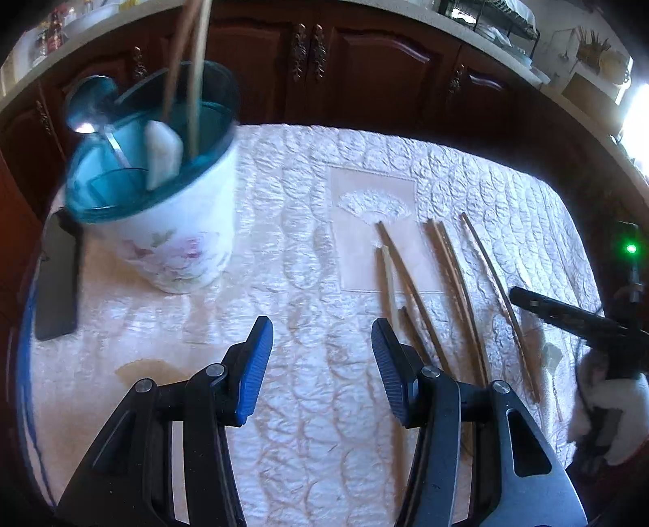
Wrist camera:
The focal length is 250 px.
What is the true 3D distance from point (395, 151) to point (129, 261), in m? Close to 0.268 metres.
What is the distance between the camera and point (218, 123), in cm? Close to 13.0 centimetres.
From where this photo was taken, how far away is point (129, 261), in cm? Estimated at 12.1 centimetres.
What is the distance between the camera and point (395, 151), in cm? Estimated at 24.9 centimetres.
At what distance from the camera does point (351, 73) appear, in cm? Roughly 48.8 centimetres from the viewpoint.
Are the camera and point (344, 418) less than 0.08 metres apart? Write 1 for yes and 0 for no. 0
